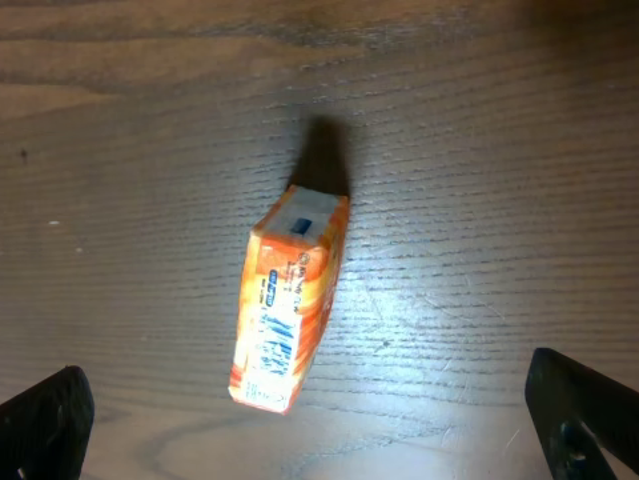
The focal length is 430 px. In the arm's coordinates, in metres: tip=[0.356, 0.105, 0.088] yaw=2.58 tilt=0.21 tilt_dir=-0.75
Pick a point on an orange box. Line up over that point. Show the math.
Orange box: at (292, 267)
Spot straight below the gripper: (332, 280)
Error right in the picture ≈ -0.012 m
Error up in the picture ≈ 0.008 m
Picture right, in the arm's axes = (cos(yaw), sin(yaw)) = (cos(2.58), sin(2.58)) = (-0.846, 0.533)
Picture up, in the arm's axes = (-sin(yaw), cos(yaw)) = (-0.533, -0.846)
Move = error right × picture right + error up × picture up = -0.012 × (-0.846, 0.533) + 0.008 × (-0.533, -0.846) = (0.006, -0.013) m
New position = tip + move = (0.356, 0.105) + (0.006, -0.013) = (0.362, 0.092) m
Distance to move = √(0.006² + (-0.013)²) = 0.014 m
Lined up to begin with (within 0.02 m)? 0.014 < 0.02, so yes
